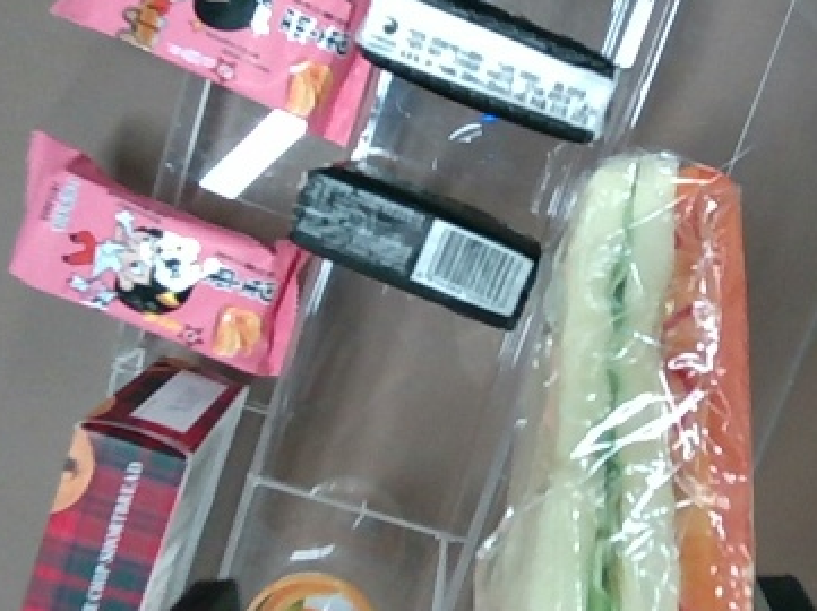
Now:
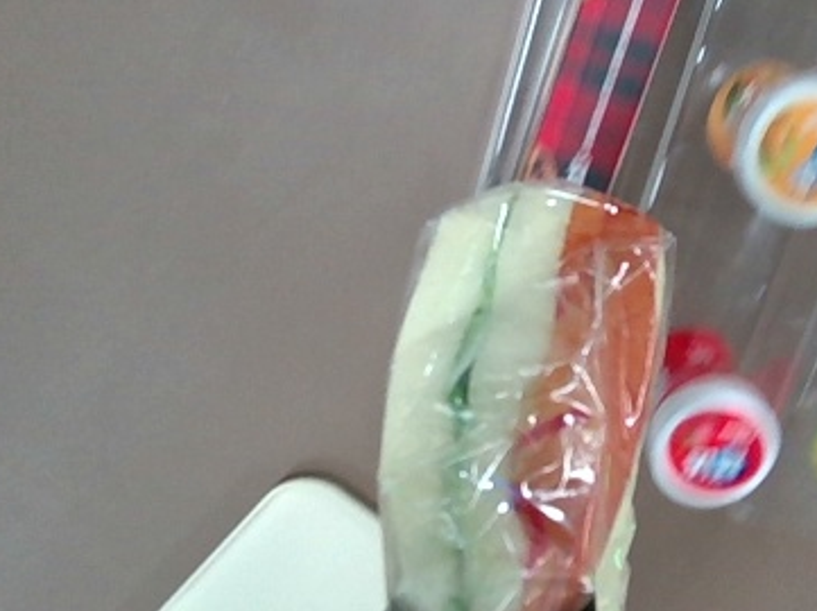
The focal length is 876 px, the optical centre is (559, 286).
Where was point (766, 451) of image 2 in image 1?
out of view
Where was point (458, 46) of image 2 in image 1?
[37, 460]
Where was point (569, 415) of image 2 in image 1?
out of view
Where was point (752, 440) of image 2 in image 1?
out of view
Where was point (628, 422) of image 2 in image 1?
out of view
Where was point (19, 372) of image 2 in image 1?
out of view
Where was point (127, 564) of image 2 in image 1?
out of view
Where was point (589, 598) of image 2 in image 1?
on the gripper
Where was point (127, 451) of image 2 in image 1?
out of view
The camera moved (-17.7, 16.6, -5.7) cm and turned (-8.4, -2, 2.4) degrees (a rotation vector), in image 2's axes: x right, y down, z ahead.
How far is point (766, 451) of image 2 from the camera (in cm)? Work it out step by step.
Same point in image 1: out of view, so can't triangulate
Depth by eye: about 38.7 cm
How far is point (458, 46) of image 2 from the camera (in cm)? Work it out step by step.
Same point in image 1: (37, 460)
Lens distortion: small
With the camera's turn undone = (37, 460) rotated by (8.4, 2, -2.4) degrees = (92, 347)
Disparity in x = 92 - 458 = -366 px
Pixels from centre = 92 - 559 = -467 px
Depth = (focal length * move right - pixels from centre * move ahead) / disparity = (876 * (-17.7) - (-467) * (-5.7)) / (-366) = (-15505.2 - 2661.9) / (-366) = -18167.1 / (-366) = 49.6 cm
